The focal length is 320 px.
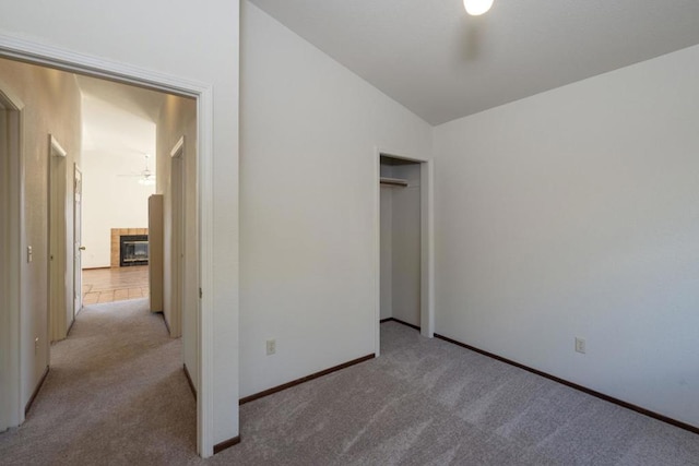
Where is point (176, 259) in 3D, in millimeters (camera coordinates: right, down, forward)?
(-1914, 290, 3541)

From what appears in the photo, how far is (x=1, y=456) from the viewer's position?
5.84 ft

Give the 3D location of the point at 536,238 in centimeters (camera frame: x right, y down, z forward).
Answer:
(164, 5, 281)

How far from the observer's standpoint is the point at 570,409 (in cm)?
229

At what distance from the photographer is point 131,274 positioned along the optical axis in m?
7.91

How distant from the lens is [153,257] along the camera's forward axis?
4.52 meters

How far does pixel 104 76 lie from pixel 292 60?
1.41 meters

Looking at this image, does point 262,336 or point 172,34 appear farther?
point 262,336

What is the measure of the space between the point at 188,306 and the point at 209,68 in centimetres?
186

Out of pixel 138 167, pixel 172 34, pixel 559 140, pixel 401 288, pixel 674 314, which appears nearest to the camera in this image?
pixel 172 34

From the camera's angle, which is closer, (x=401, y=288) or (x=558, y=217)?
(x=558, y=217)

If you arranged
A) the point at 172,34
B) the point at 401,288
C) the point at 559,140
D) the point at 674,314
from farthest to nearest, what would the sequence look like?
the point at 401,288 > the point at 559,140 > the point at 674,314 > the point at 172,34

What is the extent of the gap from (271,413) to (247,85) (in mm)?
2342

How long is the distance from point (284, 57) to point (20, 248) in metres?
2.20

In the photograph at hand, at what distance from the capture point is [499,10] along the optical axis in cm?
201

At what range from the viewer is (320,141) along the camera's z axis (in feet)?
8.99

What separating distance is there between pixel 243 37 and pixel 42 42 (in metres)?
1.25

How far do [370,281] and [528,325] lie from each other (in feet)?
4.80

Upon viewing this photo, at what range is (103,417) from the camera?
7.08 ft

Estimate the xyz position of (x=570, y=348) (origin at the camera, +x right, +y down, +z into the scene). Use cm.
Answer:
(180, 94, 261)

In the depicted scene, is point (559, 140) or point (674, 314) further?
point (559, 140)

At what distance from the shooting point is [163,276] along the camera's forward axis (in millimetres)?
4500

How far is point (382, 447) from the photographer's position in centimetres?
188
